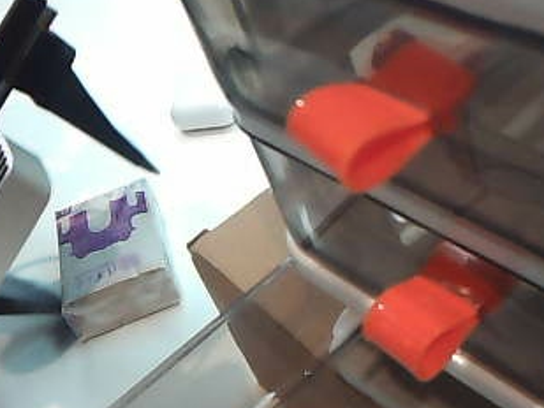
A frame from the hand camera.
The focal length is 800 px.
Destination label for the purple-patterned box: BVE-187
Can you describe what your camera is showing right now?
A clear plastic unit with bright orange-red tabs stands on the right, with a brown cardboard piece beside it and a small pale box with a purple design on a white surface to the left.
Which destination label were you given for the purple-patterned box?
BVE-187
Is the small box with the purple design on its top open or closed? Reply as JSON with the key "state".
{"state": "closed"}
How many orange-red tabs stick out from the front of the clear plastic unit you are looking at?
Two tabs
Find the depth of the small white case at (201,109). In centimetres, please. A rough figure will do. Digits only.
49
